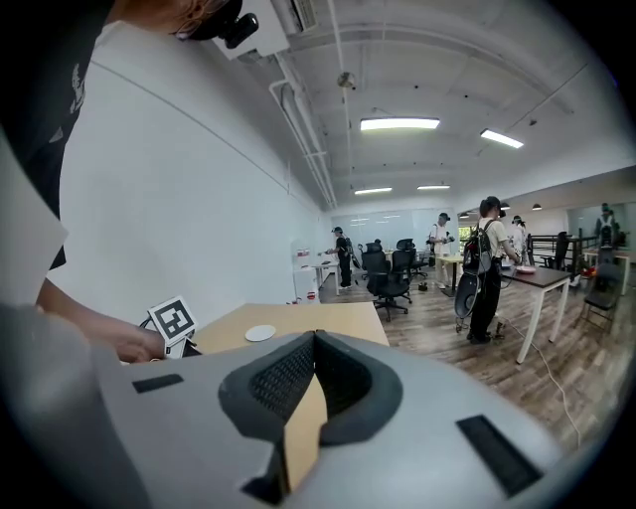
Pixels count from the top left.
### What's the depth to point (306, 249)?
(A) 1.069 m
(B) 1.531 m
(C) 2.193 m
C

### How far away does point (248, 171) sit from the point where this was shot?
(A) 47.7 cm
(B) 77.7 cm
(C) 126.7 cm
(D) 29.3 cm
C

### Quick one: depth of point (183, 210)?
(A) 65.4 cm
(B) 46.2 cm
A

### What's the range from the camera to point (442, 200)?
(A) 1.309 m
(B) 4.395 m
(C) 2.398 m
B

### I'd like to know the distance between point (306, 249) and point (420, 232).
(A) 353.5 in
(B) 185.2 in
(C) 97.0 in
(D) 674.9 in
B

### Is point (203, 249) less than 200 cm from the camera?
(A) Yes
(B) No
A

